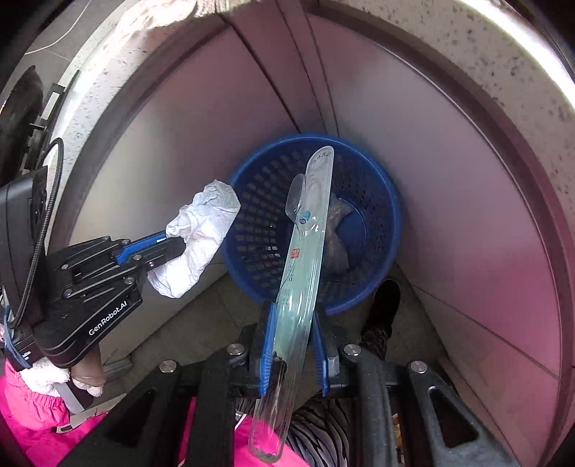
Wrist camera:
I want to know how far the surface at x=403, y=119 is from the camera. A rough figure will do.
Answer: approx. 6in
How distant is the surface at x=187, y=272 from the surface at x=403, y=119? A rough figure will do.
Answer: approx. 9in
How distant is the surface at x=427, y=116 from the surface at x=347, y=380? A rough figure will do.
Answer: approx. 7in
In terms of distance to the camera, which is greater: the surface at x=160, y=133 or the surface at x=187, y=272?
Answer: the surface at x=160, y=133
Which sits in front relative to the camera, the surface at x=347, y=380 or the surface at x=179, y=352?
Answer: the surface at x=347, y=380
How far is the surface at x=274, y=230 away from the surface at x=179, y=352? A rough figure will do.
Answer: approx. 34in
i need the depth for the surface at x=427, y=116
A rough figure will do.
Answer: approx. 5in
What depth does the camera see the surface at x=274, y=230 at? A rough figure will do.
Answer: approx. 18in
